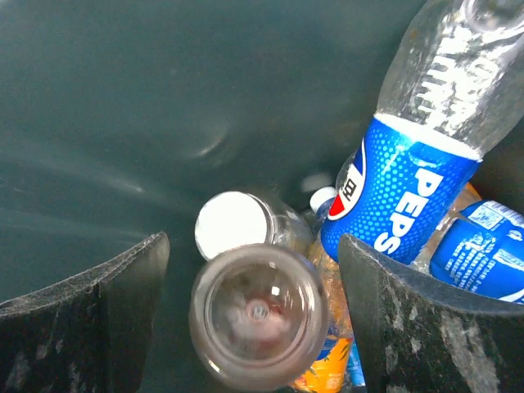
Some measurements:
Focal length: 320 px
sideways offset the bin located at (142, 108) vs gripper
A rough figure will do. For the bin: 2 in left.
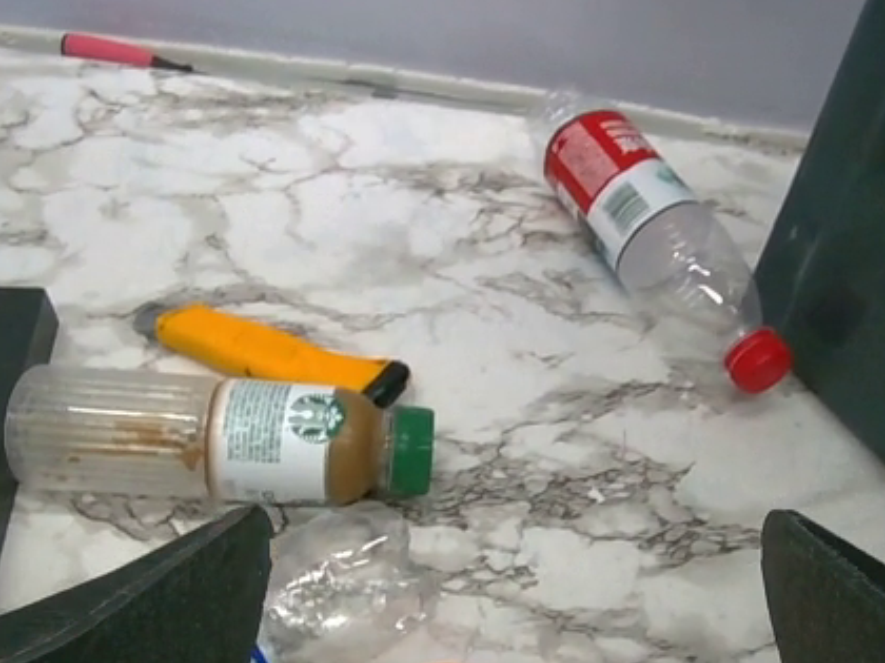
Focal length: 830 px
sideways offset the red cap located at (759, 360) vs gripper
A rough figure will do. For the red cap located at (759, 360): 4 in right.
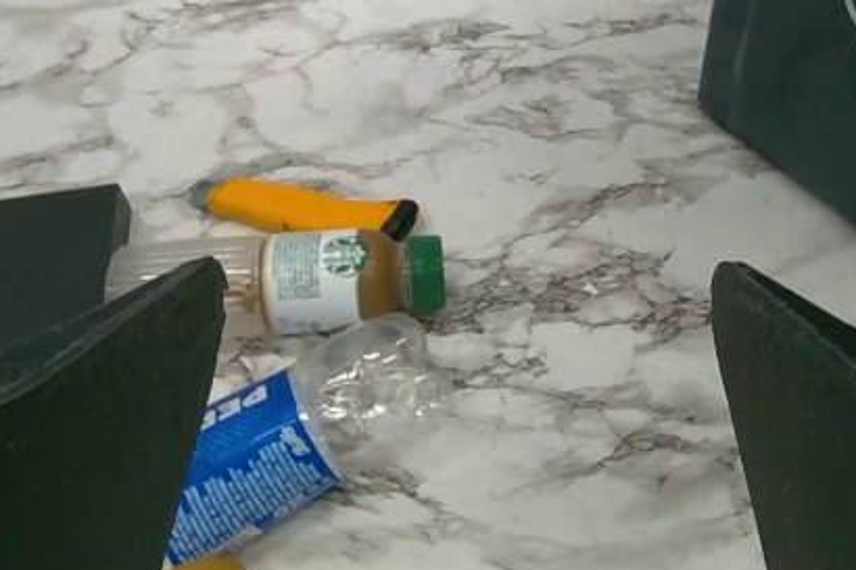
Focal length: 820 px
sideways offset the blue-capped bottle located at (280, 439) vs gripper
A rough figure will do. For the blue-capped bottle located at (280, 439): 4 in left.
